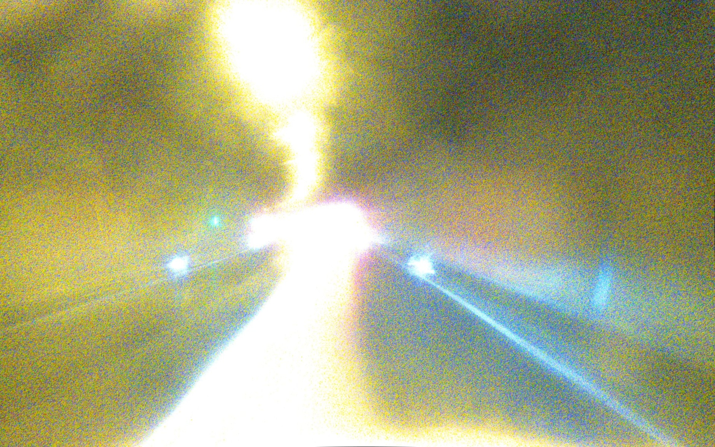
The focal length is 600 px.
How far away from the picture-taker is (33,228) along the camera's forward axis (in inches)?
490

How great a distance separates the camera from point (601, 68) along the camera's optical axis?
884 centimetres

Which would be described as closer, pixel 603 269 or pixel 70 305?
pixel 603 269

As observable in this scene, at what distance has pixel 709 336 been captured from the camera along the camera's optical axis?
6275mm

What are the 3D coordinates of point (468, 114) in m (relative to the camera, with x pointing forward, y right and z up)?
(17.04, 2.97, 2.86)

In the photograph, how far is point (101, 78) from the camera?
14.3m

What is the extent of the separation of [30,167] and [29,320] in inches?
174

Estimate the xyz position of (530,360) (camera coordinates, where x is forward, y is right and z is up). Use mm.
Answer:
(7393, 2058, -1647)

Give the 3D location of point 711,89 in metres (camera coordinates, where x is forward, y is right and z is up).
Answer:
(6.56, 3.79, 1.36)

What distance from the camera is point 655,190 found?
7.82 metres

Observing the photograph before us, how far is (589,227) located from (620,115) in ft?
6.36

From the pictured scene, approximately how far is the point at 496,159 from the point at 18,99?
34.9ft

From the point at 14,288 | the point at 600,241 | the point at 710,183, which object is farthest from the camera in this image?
the point at 14,288

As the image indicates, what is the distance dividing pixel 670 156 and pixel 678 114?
52 centimetres

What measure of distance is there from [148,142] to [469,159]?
33.3 ft

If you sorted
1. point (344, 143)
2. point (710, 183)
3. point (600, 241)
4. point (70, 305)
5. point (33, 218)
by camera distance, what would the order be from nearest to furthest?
point (710, 183)
point (600, 241)
point (70, 305)
point (33, 218)
point (344, 143)

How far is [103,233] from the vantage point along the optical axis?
16051 millimetres

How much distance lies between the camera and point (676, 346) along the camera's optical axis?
6.80 metres

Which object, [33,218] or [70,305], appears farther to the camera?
[33,218]

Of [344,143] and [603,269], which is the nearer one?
[603,269]

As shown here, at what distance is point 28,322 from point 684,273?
901cm

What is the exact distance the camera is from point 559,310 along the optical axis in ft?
32.0

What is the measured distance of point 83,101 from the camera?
1380 cm
